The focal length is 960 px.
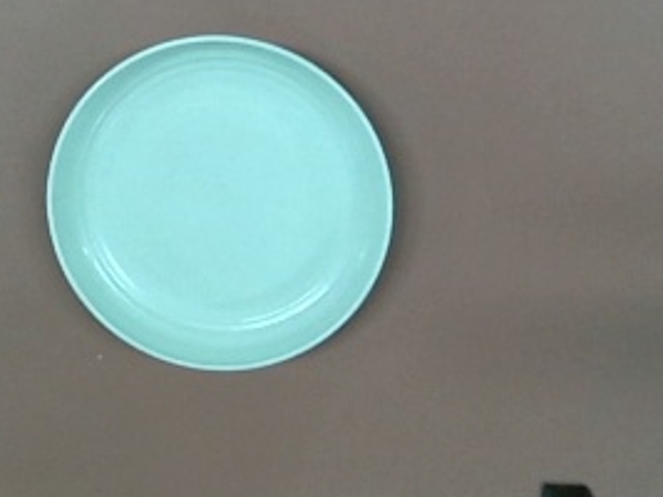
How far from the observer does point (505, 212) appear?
22.57 inches

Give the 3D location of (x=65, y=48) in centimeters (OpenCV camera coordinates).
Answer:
(-15.6, -11.7, 55.3)

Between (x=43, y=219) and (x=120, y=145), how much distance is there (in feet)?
0.231

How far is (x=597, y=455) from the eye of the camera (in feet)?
2.023

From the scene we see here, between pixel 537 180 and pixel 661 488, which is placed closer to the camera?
pixel 537 180

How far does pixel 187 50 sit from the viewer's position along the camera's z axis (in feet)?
1.750

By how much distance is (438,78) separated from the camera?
1.810 feet

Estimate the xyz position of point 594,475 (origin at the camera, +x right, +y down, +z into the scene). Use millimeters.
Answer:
(166, 142, 620)

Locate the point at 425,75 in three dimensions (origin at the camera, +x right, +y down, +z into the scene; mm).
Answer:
(55, -101, 551)

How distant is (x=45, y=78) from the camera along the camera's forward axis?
559mm

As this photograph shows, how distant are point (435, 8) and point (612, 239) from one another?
174 millimetres

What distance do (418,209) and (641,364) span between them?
0.554 ft

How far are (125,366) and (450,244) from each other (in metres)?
0.216

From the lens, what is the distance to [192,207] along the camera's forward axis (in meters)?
0.574

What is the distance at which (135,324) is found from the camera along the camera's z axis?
58.5cm

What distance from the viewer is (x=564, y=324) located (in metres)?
0.592

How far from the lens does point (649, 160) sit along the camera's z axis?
0.561 meters

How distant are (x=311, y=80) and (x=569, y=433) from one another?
10.78 inches

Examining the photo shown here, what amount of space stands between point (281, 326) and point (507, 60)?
206mm
